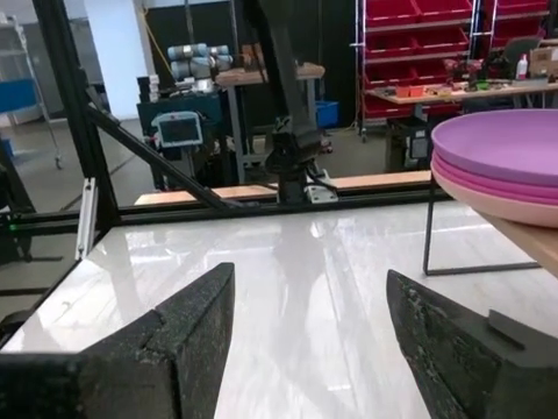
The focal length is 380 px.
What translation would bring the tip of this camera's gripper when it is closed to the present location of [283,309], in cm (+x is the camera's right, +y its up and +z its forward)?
(-0.3, -9.8, 33.5)

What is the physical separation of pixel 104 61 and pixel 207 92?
220.7cm

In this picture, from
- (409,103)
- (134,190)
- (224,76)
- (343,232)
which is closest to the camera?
(343,232)

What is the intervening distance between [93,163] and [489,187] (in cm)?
60.8

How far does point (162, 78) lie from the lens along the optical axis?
9.756 ft

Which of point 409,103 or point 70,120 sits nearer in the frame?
point 70,120

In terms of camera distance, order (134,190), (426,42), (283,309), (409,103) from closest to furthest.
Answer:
(283,309)
(409,103)
(134,190)
(426,42)

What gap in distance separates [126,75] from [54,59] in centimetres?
394.5

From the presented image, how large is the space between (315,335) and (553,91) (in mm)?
3241

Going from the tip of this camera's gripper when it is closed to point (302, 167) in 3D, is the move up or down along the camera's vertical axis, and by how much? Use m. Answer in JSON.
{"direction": "up", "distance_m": 0.096}

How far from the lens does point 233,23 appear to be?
355.6 cm

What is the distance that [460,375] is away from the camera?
2.80 inches

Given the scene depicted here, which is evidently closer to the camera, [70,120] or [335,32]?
[70,120]

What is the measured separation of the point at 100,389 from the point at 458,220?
636mm

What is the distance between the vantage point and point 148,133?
2656mm

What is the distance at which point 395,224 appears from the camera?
609 mm

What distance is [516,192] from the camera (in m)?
0.259

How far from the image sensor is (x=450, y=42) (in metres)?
3.509

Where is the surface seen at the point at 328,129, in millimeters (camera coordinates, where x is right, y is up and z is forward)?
(529, 858, 4081)

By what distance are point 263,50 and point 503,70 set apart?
3250 mm

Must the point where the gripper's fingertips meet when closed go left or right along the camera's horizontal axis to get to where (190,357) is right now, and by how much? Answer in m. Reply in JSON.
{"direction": "left", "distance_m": 0.024}

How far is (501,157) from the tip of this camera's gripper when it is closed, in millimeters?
318

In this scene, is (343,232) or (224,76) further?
(224,76)

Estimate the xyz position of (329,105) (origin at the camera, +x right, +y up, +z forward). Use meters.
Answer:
(0.493, 1.019, 3.709)

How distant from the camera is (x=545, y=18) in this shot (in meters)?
3.296

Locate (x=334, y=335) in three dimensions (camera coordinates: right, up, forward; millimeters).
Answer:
(58, -134, 398)

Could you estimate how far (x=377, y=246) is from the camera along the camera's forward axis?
555 millimetres
